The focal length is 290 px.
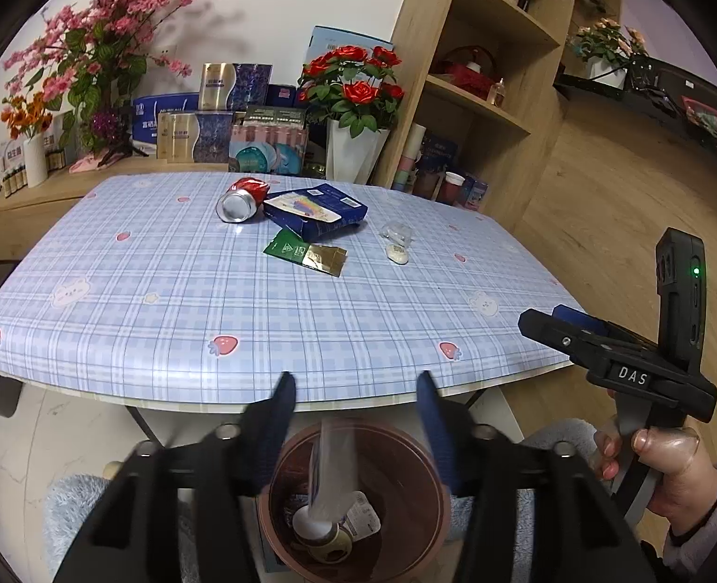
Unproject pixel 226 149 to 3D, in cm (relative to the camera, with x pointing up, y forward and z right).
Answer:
(43.7, 73.4, -39.7)

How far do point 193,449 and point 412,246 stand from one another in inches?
20.04

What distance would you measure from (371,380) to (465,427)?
0.211 m

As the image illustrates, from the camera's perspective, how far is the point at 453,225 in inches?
27.43

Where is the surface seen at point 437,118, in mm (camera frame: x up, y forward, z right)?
(681, 957, 310)

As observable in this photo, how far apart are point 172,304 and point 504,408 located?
3.485 ft

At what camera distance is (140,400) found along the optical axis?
8.07 inches

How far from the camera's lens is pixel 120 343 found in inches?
8.41

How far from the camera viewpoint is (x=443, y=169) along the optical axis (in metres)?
1.049

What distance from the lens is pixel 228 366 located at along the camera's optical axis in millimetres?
244

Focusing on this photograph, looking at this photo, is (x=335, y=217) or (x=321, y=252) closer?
(x=321, y=252)

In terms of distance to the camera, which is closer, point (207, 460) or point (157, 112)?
point (207, 460)

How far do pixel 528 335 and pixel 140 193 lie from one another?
2.264ft

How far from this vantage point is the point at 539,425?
0.757 m

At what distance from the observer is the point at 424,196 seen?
890 millimetres

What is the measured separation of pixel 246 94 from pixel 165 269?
67.5 cm

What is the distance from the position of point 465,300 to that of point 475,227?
40.1cm

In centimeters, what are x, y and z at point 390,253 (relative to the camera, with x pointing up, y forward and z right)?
(6.2, 46.4, 5.2)

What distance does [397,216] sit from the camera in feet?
2.076

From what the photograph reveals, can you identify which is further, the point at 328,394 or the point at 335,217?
the point at 335,217

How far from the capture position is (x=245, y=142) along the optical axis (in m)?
0.614

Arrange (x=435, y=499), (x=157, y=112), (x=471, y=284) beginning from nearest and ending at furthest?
1. (x=435, y=499)
2. (x=471, y=284)
3. (x=157, y=112)

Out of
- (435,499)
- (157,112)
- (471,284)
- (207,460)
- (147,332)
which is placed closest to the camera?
(207,460)
